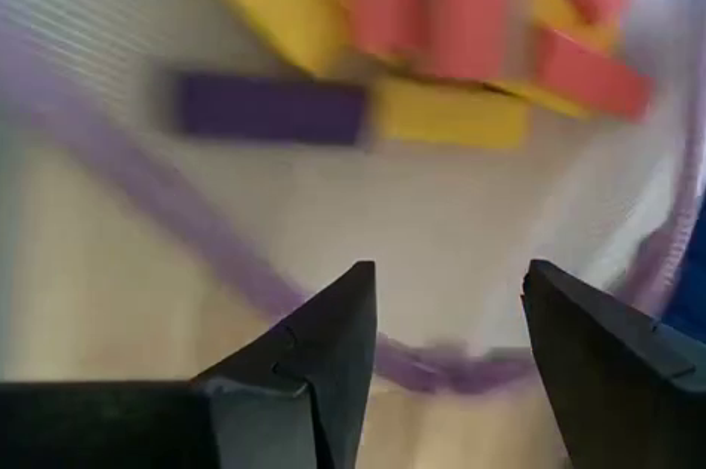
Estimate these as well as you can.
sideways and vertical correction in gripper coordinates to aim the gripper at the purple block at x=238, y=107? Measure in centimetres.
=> Left: 7.3cm / up: 2.7cm.
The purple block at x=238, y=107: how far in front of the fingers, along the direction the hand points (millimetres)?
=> About 81mm.
